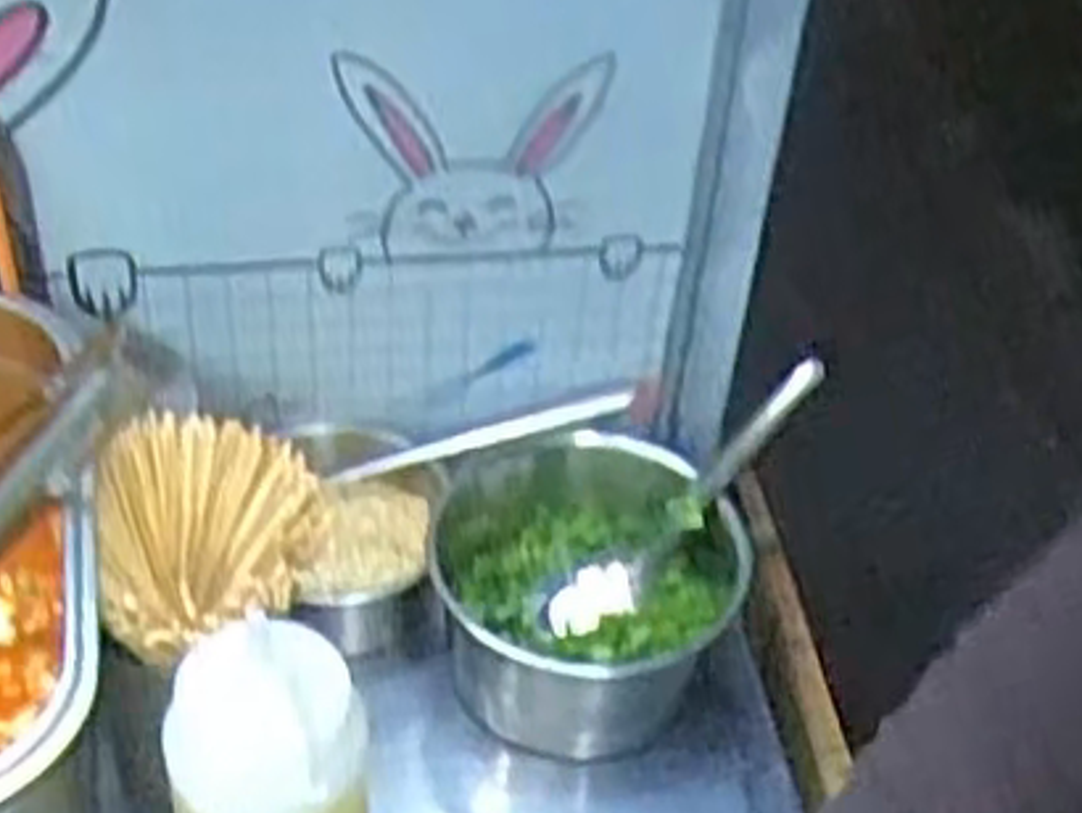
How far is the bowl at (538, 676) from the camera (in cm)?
74.7
